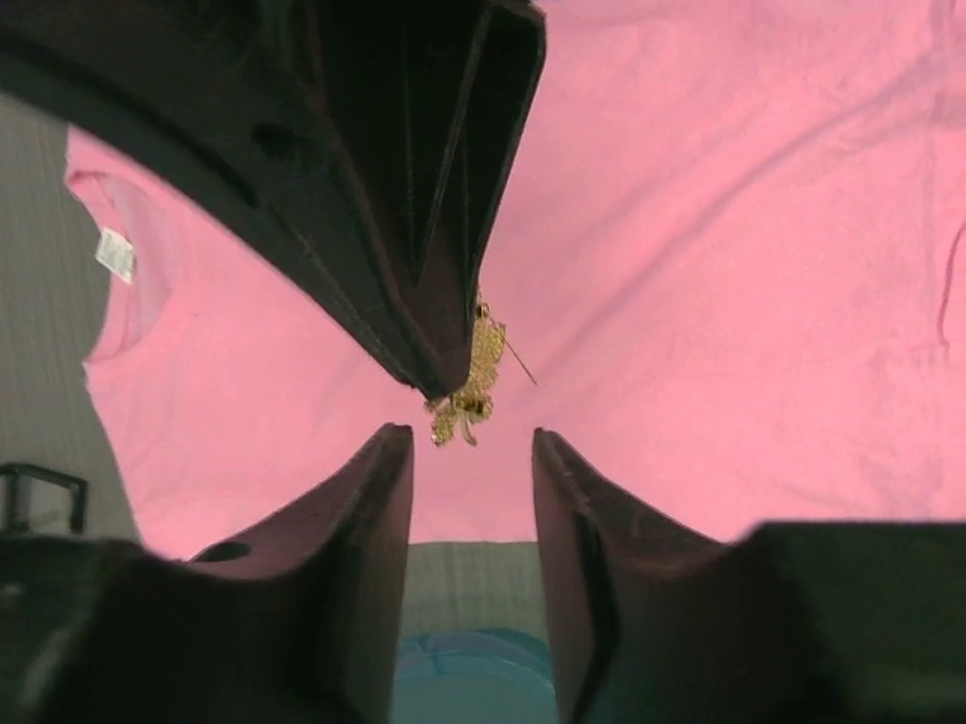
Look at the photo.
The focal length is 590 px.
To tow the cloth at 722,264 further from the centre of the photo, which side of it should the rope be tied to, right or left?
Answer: Right
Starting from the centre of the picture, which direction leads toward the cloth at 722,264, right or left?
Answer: Right
